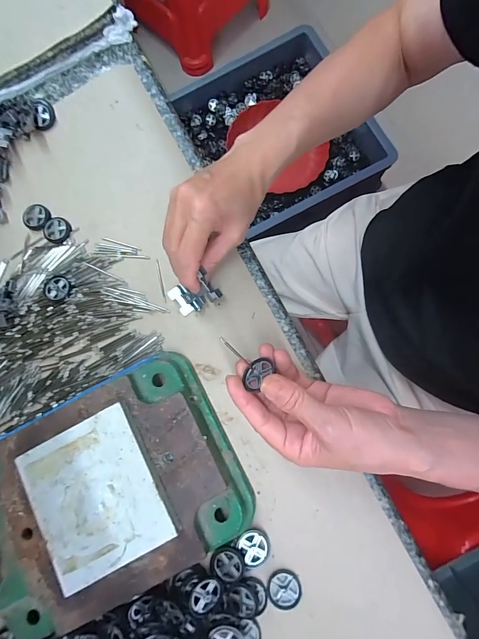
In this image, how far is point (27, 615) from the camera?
267 mm

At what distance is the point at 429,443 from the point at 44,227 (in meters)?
0.396

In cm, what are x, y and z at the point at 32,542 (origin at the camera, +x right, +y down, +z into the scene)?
(-16.1, 17.3, 26.2)

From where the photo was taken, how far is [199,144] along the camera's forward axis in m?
0.801

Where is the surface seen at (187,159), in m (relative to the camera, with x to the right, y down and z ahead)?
(-0.054, -0.168, 0.342)

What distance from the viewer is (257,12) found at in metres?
1.123

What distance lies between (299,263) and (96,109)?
0.326 meters

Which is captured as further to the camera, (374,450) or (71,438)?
(71,438)

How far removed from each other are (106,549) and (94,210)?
0.995ft

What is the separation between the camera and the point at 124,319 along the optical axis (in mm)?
322

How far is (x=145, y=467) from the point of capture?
250mm

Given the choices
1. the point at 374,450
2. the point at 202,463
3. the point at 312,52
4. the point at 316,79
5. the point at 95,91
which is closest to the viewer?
the point at 374,450

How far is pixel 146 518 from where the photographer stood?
24.5cm

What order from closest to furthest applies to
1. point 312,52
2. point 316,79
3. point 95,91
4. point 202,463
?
point 202,463 < point 316,79 < point 95,91 < point 312,52

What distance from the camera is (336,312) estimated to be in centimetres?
53.0

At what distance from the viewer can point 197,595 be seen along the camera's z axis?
259 mm

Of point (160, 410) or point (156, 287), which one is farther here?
point (156, 287)

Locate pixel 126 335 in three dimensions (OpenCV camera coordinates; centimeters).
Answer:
(-10.9, 1.6, 32.0)

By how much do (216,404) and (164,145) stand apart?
0.272 metres

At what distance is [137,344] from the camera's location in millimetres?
316

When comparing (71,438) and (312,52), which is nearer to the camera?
(71,438)

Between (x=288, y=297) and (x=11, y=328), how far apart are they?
1.232 ft

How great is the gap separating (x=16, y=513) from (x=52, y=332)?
6.04 inches
